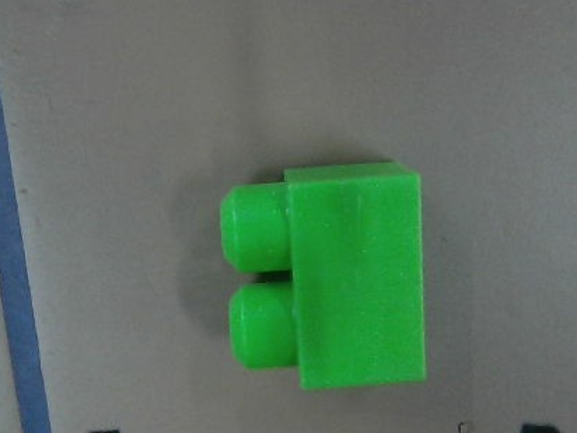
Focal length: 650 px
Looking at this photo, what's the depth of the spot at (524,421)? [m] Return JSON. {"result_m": 0.235}
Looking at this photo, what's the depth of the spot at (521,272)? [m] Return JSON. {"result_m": 0.223}
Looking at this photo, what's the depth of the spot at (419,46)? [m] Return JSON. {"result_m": 0.206}
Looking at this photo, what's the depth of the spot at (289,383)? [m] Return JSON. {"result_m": 0.228}
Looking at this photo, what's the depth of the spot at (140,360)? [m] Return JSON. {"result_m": 0.224}
